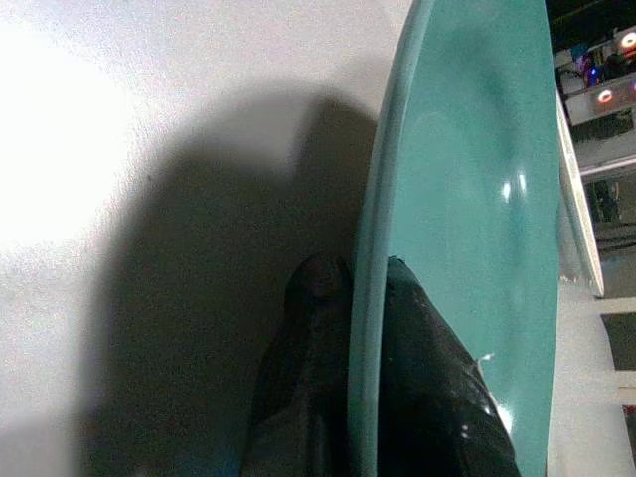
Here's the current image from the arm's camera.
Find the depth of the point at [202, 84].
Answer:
9.7 cm or so.
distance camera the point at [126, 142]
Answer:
It's about 8.1 cm away.
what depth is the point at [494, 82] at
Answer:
About 16.0 cm from the camera.
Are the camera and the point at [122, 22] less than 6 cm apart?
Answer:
No
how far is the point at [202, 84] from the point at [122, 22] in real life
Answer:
Approximately 2.0 cm.
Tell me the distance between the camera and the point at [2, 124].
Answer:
It's 6.5 cm away.
